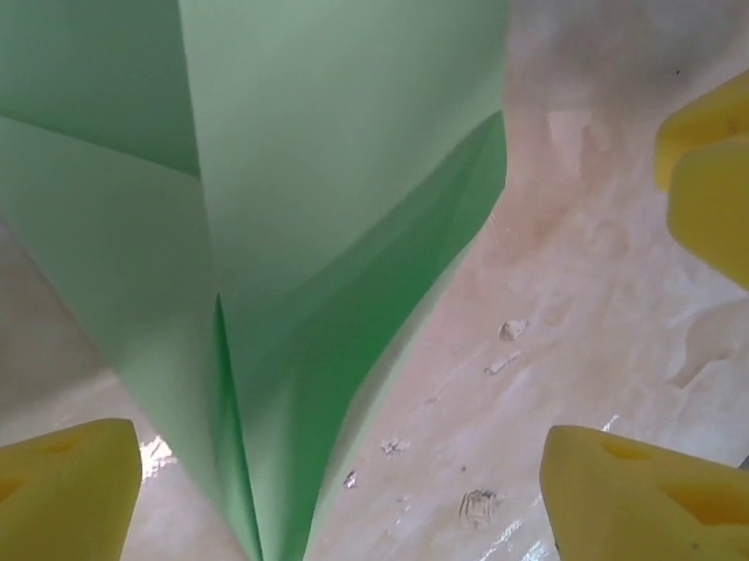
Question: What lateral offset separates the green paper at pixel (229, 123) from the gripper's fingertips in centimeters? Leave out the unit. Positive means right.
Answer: -2.3

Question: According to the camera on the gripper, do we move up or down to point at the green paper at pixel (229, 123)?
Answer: up

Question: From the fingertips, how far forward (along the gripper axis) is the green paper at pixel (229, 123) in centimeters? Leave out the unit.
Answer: 4.0

